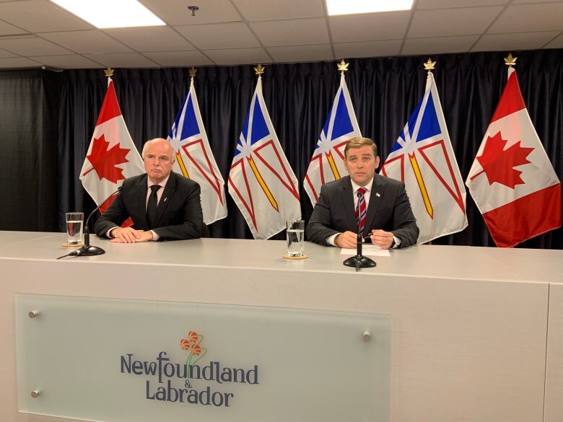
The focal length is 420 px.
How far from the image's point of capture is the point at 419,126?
4133mm

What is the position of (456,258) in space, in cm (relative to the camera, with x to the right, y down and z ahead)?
(70, 19, 169)

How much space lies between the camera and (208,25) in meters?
3.46

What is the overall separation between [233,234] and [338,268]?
3421mm

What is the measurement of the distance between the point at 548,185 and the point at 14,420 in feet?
14.0

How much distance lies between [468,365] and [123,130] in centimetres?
433

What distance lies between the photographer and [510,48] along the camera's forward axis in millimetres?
3994

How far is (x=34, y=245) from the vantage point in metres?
1.96

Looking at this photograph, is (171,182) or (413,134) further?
(413,134)

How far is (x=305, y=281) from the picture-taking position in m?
1.40

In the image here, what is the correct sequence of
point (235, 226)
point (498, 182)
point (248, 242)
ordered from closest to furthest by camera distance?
1. point (248, 242)
2. point (498, 182)
3. point (235, 226)

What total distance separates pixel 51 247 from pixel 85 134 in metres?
3.50

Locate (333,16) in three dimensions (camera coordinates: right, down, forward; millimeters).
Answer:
(403, -1501, 3266)

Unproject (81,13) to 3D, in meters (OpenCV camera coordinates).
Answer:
(-1.53, -1.51, 3.24)

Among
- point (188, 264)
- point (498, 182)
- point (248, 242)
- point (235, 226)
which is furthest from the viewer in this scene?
point (235, 226)

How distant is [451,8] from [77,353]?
3212mm

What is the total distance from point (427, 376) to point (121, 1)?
3085 mm

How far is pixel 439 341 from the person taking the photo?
1320 mm

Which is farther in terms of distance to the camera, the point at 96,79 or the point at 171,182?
the point at 96,79

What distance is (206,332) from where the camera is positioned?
4.82ft

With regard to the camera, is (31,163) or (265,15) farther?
(31,163)

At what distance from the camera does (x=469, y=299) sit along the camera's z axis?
1.30 m

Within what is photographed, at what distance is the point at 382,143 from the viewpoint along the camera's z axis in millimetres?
4422
